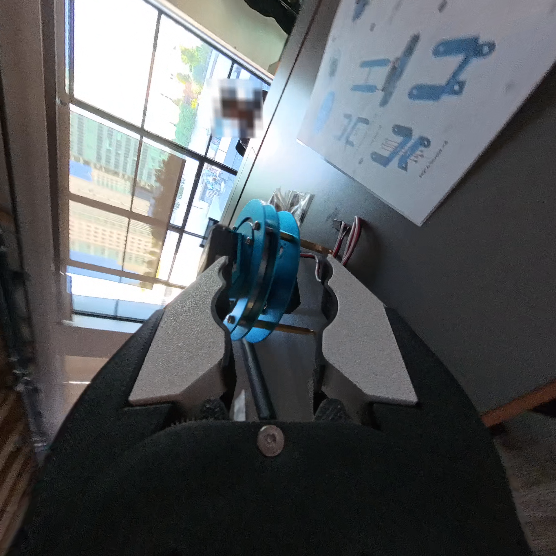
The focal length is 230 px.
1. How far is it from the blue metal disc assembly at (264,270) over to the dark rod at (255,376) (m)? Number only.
0.156
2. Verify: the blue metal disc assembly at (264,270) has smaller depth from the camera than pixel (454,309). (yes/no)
no
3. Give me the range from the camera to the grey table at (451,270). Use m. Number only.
0.117
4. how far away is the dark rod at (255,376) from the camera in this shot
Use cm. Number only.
26.3
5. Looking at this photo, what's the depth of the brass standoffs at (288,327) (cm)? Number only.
19.2
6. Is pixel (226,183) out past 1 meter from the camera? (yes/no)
yes
